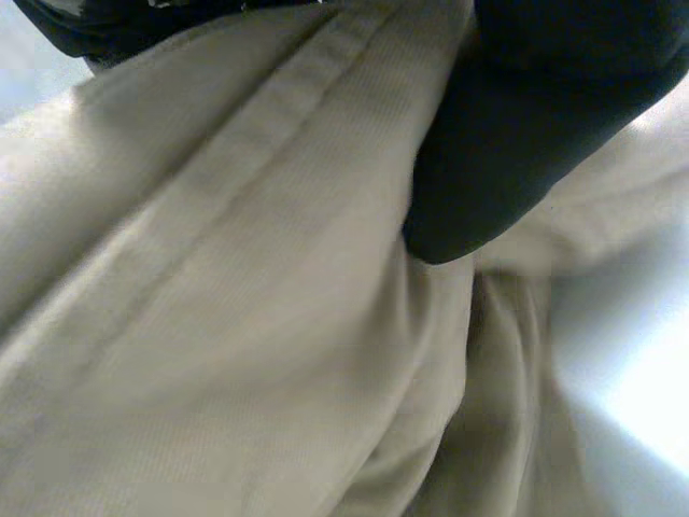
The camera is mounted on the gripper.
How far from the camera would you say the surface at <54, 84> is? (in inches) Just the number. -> 17
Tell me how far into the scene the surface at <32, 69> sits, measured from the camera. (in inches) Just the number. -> 17
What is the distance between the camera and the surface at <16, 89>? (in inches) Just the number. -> 17
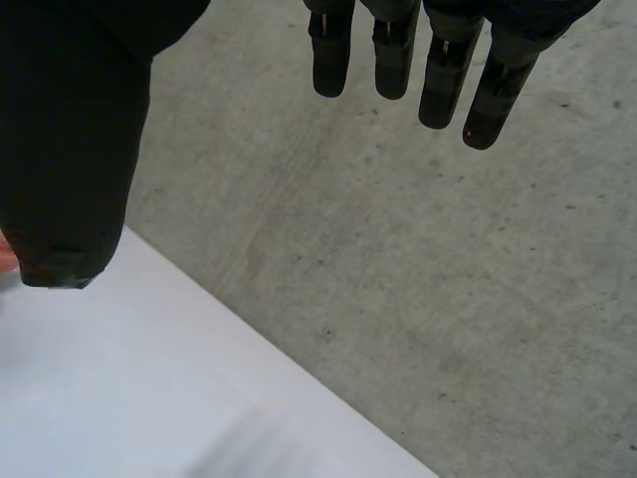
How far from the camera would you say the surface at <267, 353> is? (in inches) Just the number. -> 25
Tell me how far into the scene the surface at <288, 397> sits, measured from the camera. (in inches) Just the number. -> 22
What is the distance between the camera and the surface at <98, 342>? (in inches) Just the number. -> 17
